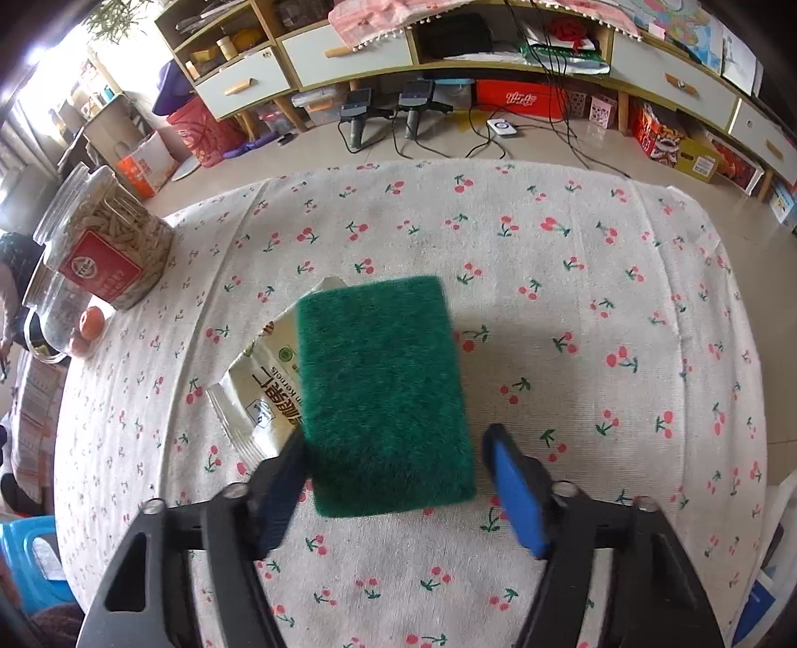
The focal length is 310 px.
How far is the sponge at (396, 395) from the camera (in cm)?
10.8
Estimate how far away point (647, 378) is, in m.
0.11
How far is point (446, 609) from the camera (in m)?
0.10
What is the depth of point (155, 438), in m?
0.16
